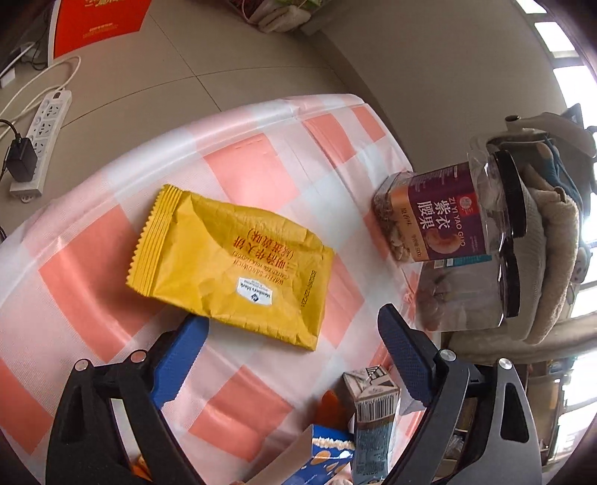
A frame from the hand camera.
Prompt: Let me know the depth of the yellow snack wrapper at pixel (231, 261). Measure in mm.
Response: Maybe 118 millimetres.

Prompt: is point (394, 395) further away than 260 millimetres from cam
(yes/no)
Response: No

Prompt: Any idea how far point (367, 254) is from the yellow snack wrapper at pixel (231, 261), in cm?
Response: The distance is about 14.6 centimetres.

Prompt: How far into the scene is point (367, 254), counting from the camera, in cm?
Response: 22.0 centimetres or so.

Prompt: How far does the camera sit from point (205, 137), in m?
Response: Estimated at 0.127 metres.

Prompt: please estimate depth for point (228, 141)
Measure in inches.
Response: 5.5 inches from the camera.

